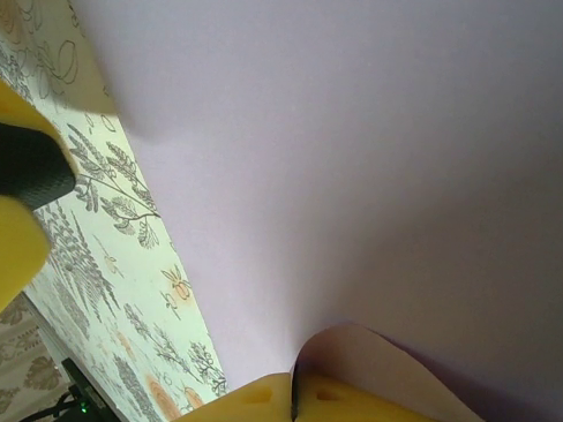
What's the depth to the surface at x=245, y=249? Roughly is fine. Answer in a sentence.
The surface at x=245, y=249 sits 9 centimetres from the camera.
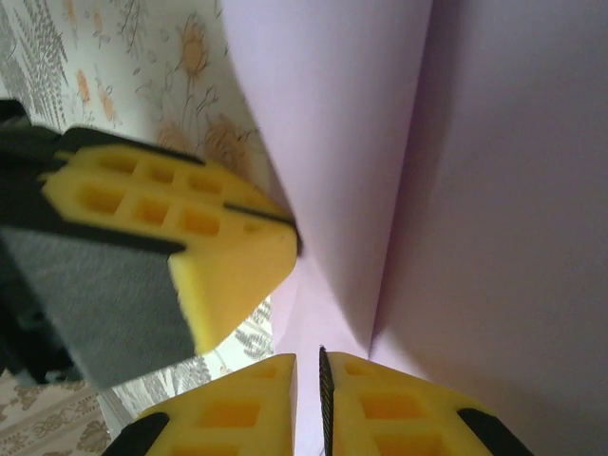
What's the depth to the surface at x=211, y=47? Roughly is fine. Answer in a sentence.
The surface at x=211, y=47 sits 12 centimetres from the camera.
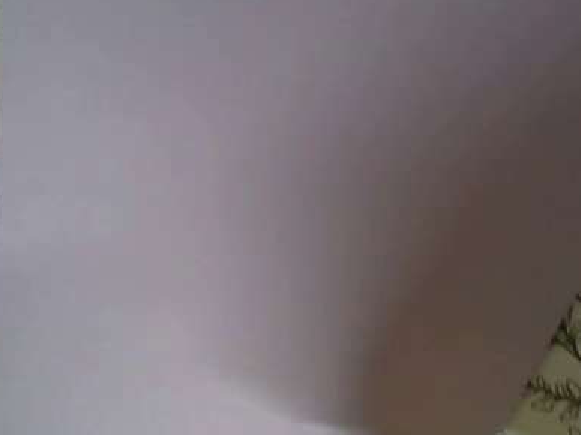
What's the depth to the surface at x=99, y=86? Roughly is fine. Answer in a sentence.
The surface at x=99, y=86 sits 12 centimetres from the camera.
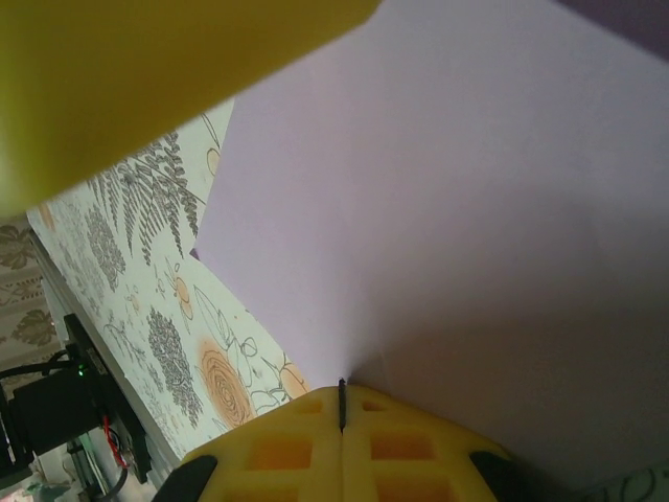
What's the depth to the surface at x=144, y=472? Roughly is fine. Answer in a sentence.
The surface at x=144, y=472 sits 34 centimetres from the camera.
